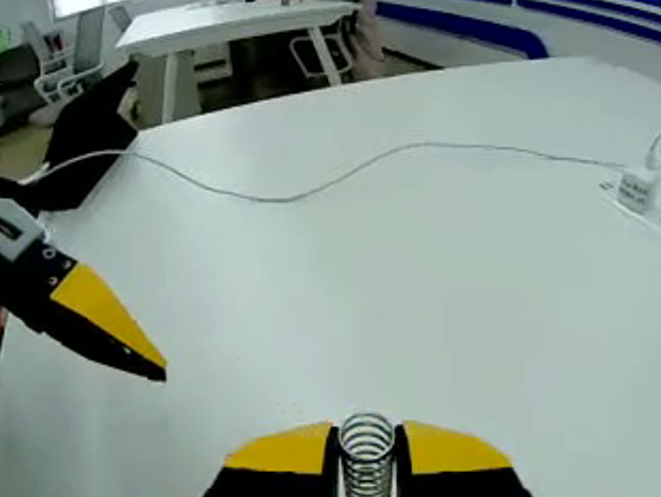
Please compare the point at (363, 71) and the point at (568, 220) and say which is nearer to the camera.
The point at (568, 220).

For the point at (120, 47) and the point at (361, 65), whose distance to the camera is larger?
The point at (361, 65).

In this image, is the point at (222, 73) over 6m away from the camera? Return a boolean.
False

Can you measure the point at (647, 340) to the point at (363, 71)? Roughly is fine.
2.5m.

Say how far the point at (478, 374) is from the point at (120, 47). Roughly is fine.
2.0m.

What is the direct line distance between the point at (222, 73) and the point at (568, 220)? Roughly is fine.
4.4m.

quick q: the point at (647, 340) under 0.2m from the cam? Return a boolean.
False

